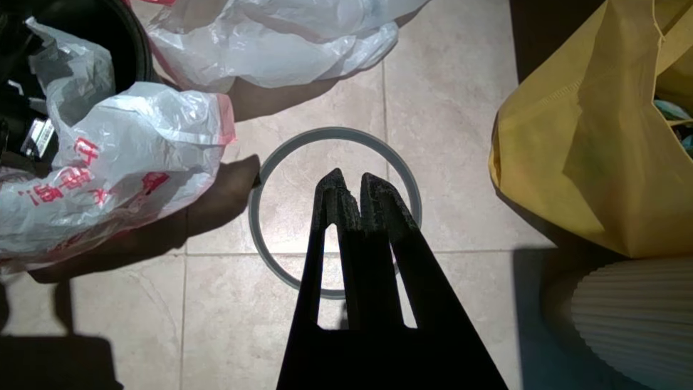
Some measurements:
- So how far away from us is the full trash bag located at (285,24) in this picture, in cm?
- 57.1 centimetres or so.
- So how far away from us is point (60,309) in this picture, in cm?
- 61.7 centimetres or so.
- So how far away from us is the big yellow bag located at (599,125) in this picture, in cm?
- 45.8 centimetres or so.
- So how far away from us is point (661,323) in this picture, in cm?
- 41.2 centimetres or so.
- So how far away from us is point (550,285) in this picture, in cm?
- 63.5 centimetres or so.
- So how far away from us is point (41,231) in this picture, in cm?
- 36.3 centimetres or so.
